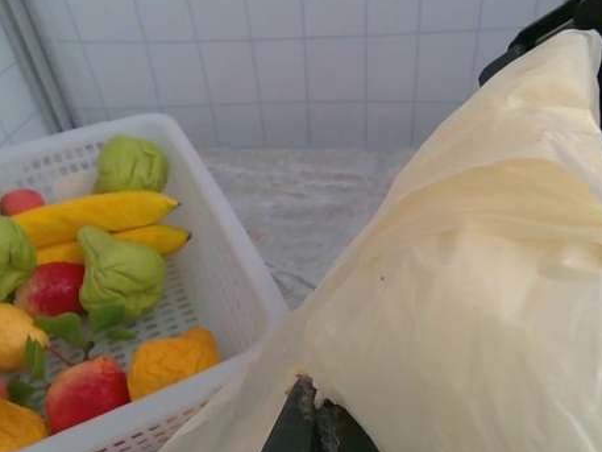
Input: What's the depth of pixel (137, 112) in this frame, in centimeters?
Output: The depth is 75.5 centimeters.
Input: Camera-wise, pixel (323, 65) or pixel (586, 384), which is closer?
Output: Closer: pixel (586, 384)
Input: Pixel (281, 228) and pixel (439, 113): how much farther off is the second one, in centimeters?
Output: It's 15.1 centimeters farther away.
Input: Tell me which of pixel (302, 440) and pixel (216, 339) sits nearer to the lens.
Output: Pretty sure it's pixel (302, 440).
Input: Give an estimate of the distance between pixel (439, 113) and pixel (323, 65). [centimeters]
Output: It's about 16.8 centimeters.
